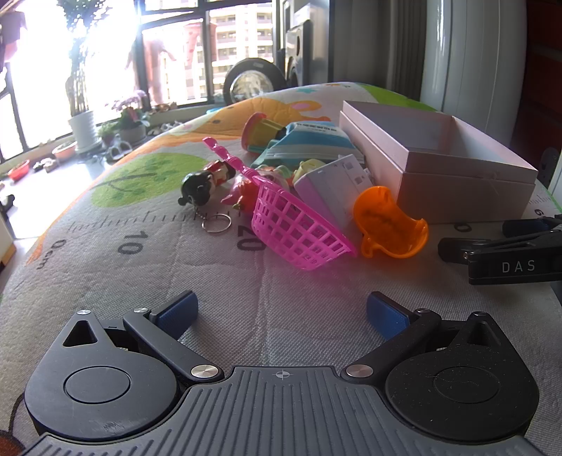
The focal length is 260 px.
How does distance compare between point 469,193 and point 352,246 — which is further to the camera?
point 469,193

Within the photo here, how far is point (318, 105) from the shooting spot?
472 millimetres

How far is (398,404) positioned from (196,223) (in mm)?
202

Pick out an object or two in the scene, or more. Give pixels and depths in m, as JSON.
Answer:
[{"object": "black-and-red figure keychain", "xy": [207, 182], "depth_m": 0.226}, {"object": "orange cup", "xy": [390, 225], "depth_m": 0.190}, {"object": "white block", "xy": [337, 189], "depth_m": 0.197}, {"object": "pink plastic basket scoop", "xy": [299, 228], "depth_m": 0.148}, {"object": "blue-striped pouch", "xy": [309, 140], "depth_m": 0.264}, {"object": "mat", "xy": [176, 281], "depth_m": 0.164}]

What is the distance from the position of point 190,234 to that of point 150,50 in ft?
9.017

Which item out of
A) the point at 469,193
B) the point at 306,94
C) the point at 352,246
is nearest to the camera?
the point at 352,246

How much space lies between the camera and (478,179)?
0.607 feet

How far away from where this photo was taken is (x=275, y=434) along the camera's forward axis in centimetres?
3.8

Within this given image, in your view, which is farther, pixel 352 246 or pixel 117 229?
pixel 117 229

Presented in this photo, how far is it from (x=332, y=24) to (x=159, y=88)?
2202 mm

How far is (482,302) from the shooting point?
0.145 meters

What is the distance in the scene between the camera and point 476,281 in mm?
133

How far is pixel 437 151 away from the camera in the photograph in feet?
1.195

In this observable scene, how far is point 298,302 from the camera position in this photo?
156 mm

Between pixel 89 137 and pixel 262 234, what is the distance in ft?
8.851

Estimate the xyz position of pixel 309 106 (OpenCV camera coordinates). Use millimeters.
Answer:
(51, -241, 466)

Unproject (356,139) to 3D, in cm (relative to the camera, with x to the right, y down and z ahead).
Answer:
(8.3, -10.4, 27.7)

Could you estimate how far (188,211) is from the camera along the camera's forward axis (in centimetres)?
22.8
